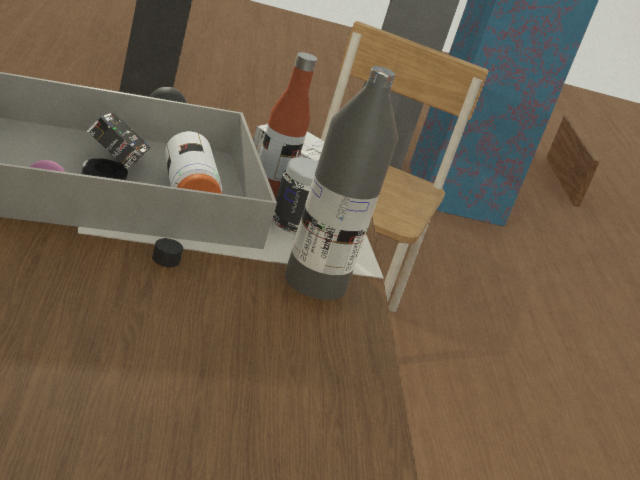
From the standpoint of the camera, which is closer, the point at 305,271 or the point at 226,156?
the point at 305,271

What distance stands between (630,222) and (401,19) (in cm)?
167.3

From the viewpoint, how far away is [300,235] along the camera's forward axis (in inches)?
51.19

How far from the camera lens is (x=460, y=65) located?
9.391ft

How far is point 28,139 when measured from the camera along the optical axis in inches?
58.13

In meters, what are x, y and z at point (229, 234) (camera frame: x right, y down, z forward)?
(-0.125, -0.008, 1.366)

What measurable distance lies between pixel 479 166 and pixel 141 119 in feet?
8.283

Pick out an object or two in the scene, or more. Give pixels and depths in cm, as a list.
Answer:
- cylinder (167,252): 127.3 cm
- bottle (344,191): 124.0 cm

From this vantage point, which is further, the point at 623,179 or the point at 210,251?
the point at 623,179

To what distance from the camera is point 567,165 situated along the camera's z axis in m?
4.630

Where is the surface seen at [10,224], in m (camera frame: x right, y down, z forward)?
(-0.397, -0.020, 1.270)

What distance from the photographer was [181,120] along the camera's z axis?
158.2 centimetres

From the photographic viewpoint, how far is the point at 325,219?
126.3 cm

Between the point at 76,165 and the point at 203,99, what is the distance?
2.956 metres

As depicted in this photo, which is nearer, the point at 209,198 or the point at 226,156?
the point at 209,198

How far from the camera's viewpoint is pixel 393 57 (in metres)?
2.918

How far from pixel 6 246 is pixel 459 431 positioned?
1802mm

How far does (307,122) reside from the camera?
4.826 feet
